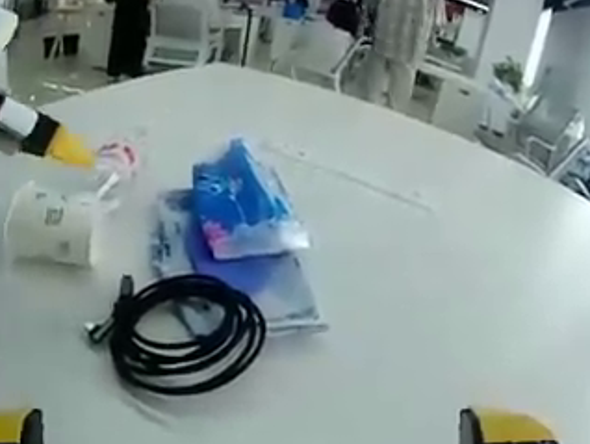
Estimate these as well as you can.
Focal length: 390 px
After the paper cup near (51, 225) and the blue packet near (240, 205) trade places, the paper cup near (51, 225) ends up on which side of where it started in the image, left or right? Return JSON.
Answer: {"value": "right"}
To find the blue packet near (240, 205) in the image after spotting the paper cup near (51, 225), should I look right or left? Return JSON.
Answer: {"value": "right"}
